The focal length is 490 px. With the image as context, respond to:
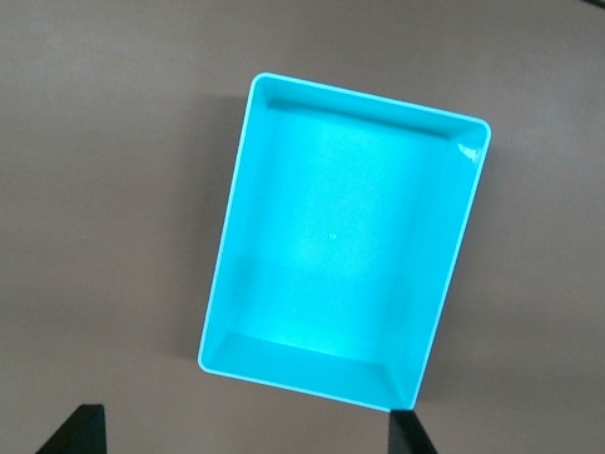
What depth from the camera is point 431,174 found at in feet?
1.923

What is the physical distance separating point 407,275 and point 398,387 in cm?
13.3

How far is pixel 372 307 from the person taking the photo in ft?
2.013

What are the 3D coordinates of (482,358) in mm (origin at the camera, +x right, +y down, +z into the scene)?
(231, 169, 623)

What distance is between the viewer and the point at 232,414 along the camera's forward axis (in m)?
0.637

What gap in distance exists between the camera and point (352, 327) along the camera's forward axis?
0.618 meters

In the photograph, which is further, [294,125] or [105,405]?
[105,405]

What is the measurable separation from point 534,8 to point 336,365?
475 millimetres

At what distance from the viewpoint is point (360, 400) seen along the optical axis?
52.8 centimetres

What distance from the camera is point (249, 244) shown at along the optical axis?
0.602m

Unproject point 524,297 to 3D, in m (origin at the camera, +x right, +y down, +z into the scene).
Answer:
(0.276, 0.088, 0.610)

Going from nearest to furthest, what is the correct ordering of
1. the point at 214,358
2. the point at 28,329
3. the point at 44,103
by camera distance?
the point at 214,358 → the point at 44,103 → the point at 28,329

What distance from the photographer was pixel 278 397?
0.633 meters

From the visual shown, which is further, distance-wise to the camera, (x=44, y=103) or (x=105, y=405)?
(x=105, y=405)

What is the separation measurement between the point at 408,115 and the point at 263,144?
0.172 m

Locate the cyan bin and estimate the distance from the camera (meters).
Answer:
(234, 229), 0.535 meters

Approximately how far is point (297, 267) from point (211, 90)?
0.780 ft

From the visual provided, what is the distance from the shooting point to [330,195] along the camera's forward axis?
593mm
